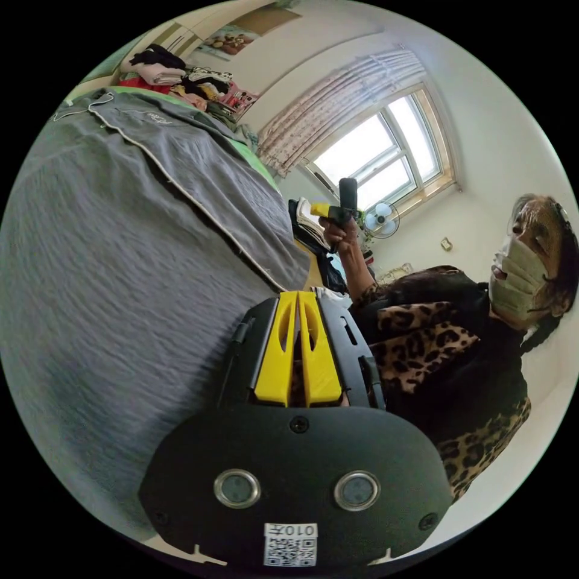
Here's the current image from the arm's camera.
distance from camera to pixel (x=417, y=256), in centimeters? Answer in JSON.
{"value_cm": 201.5}
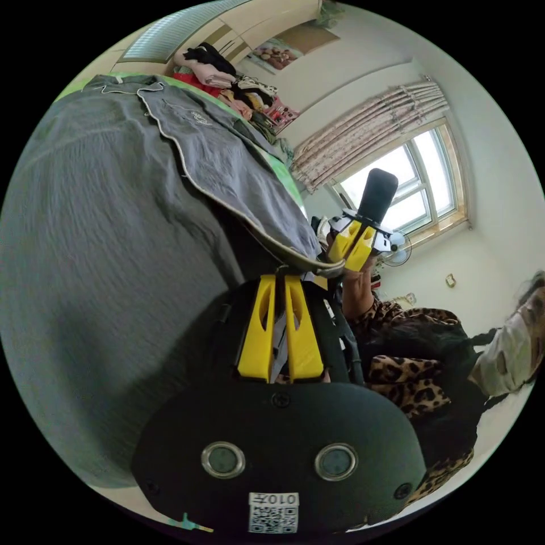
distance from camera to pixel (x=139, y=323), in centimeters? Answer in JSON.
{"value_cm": 8.3}
